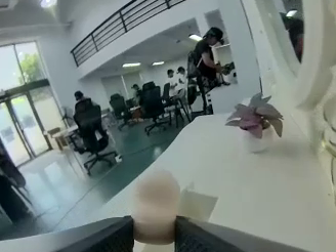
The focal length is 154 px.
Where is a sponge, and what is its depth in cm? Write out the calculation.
Pixel: (158, 204)
Edge pixels: (132, 204), (179, 207)
Apparent span = √((179 - 132)² + (207 - 204)²) = 47 px
Actual span ≈ 3.4 cm
Distance from the camera = focal length × actual span / apparent span = 154 × 3.4 / 47 = 11.1 cm
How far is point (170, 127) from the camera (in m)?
3.49
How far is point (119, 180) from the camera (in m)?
2.00
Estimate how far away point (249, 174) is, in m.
0.20
